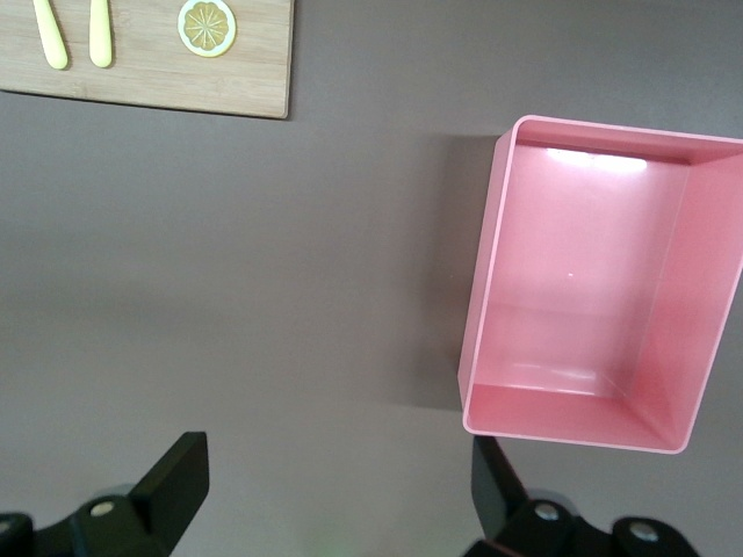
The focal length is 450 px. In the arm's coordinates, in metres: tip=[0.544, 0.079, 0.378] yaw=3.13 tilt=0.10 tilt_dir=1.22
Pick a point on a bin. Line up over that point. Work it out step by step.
Bin: pixel (482, 289)
Going straight down, the gripper lands at: (372, 264)
Gap right in the picture ≈ 0.115 m
Gap up in the picture ≈ -0.015 m
Picture right, in the arm's axes = (cos(yaw), sin(yaw)) = (cos(3.13), sin(3.13)) = (-1.000, 0.012)
Picture up, in the arm's axes = (-sin(yaw), cos(yaw)) = (-0.012, -1.000)
Move = gap right × picture right + gap up × picture up = 0.115 × (-1.000, 0.012) + (-0.015) × (-0.012, -1.000) = (-0.115, 0.016) m
New position = tip + move = (0.544, 0.079) + (-0.115, 0.016) = (0.429, 0.095) m
Length of the move = √((-0.115)² + 0.016²) = 0.116 m
Lined up to begin with (within 0.02 m)? 0.116 ≥ 0.02, so no
